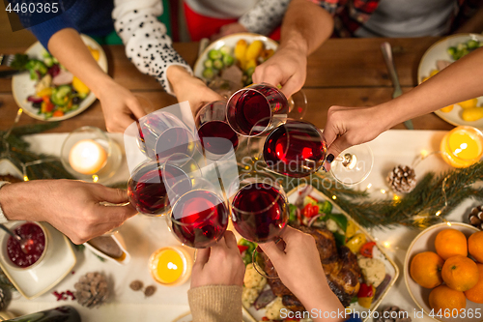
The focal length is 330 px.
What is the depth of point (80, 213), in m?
0.56
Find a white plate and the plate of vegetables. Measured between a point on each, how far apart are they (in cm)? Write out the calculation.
White plate: pixel (29, 84), depth ≈ 84.6 cm
Plate of vegetables: pixel (52, 84), depth ≈ 85.5 cm
Gap in the image plane ≈ 5.4 cm
Depth gap = 85.5 - 84.6 = 0.9 cm
Straight-line distance = √(gap in the image plane² + depth gap²) = √(5.4² + 0.9²) = 5.5 cm
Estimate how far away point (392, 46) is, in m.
0.82
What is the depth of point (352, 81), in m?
0.82
